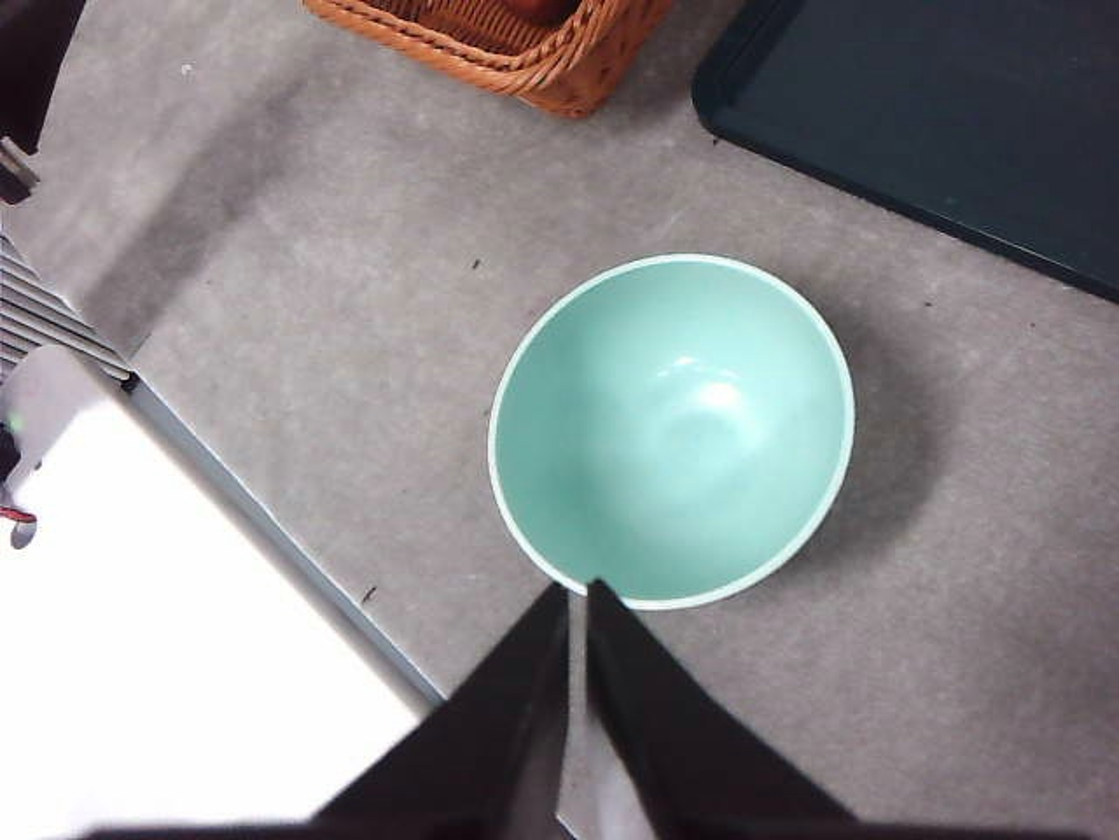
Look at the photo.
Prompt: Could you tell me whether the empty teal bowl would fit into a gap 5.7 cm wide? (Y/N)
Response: N

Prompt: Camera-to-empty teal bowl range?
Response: 30.3 cm

